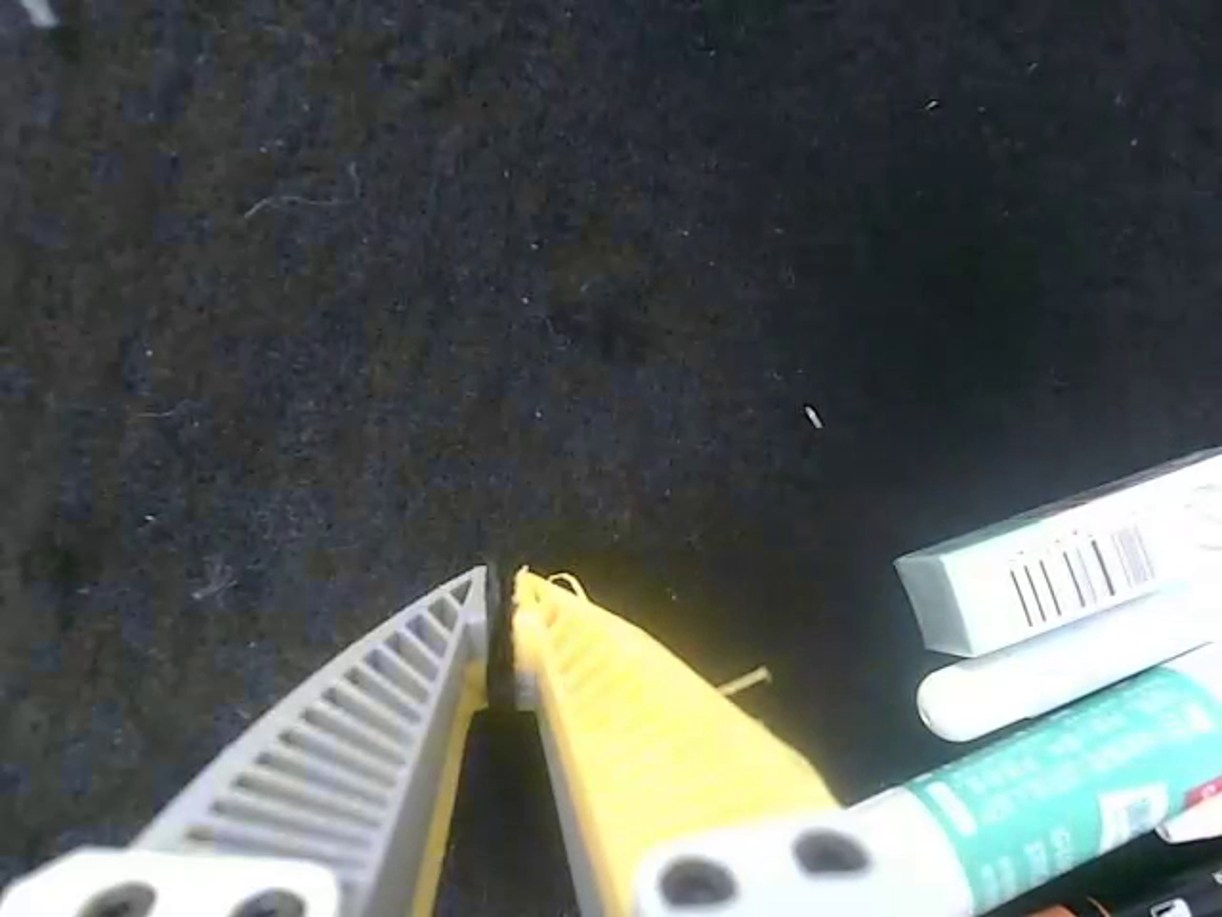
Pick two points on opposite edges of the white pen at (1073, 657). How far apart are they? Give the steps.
Real size ≈ 1.2 cm
Endpoints: (1063, 629), (1088, 695)
Size in the image = √((1088 − 1063)² + (695 − 629)²) = 71 px
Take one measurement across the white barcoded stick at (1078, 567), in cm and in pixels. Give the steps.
Real size ≈ 1.9 cm
Endpoints: (1056, 504), (1094, 612)
Size in the image = √((1094 − 1056)² + (612 − 504)²) = 114 px
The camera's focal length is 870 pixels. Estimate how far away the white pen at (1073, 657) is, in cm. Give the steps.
Distance from the camera = focal length × real size ÷ size in the image = 870 × 1.2 ÷ 71 = 14.7 cm
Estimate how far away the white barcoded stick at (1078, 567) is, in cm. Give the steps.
Distance from the camera = focal length × real size ÷ size in the image = 870 × 1.9 ÷ 114 = 14.5 cm
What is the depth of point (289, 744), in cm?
9.5
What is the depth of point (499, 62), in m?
0.161
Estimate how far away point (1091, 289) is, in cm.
16.4
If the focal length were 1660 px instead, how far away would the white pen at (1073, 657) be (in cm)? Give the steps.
Distance from the camera = focal length × real size ÷ size in the image = 1660 × 1.2 ÷ 71 = 28.1 cm
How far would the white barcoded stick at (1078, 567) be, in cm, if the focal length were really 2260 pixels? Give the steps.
Distance from the camera = focal length × real size ÷ size in the image = 2260 × 1.9 ÷ 114 = 37.7 cm
